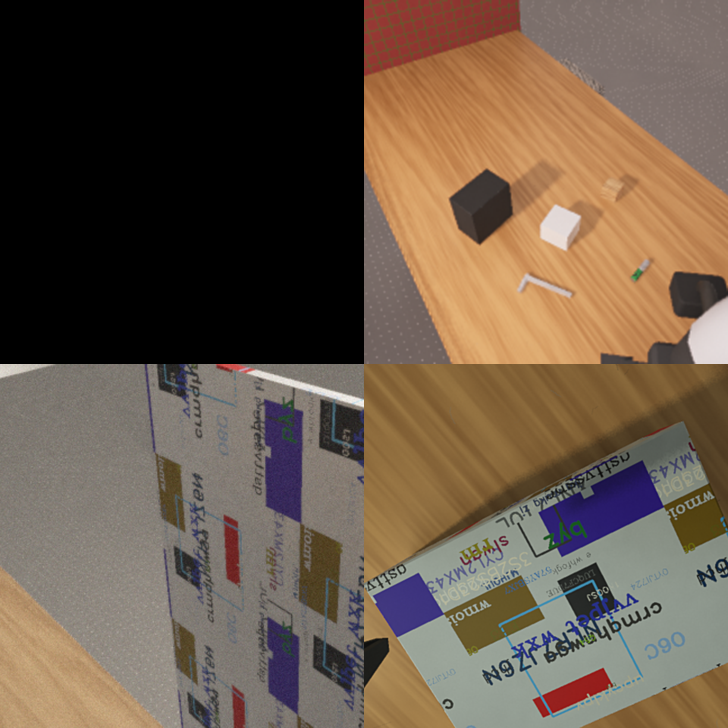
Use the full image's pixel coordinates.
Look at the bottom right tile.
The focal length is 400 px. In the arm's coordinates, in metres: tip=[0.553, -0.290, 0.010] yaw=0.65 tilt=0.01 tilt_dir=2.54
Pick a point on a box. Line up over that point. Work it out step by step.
Box: pixel (578, 595)
Where the gripper would land: (578, 597)
Offset right in the image: about -0.001 m
Offset up in the image: about 0.001 m
Image right, in the arm's axes = (cos(yaw), sin(yaw)) = (cos(0.65), sin(0.65)) = (0.796, 0.605)
Image up, in the arm's axes = (-sin(yaw), cos(yaw)) = (-0.605, 0.796)
Move = offset right * image right + offset up * image up = -0.001 * (0.796, 0.605) + 0.001 * (-0.605, 0.796) = (-0.001, 0.000) m
Goal = tip + move = (0.553, -0.290) + (-0.001, 0.000) = (0.552, -0.290) m
Distance to move = sqrt((-0.001)^2 + 0.000^2) = 0.001 m
Lined up before moving (within 0.02 m)? 0.001 < 0.02, so yes
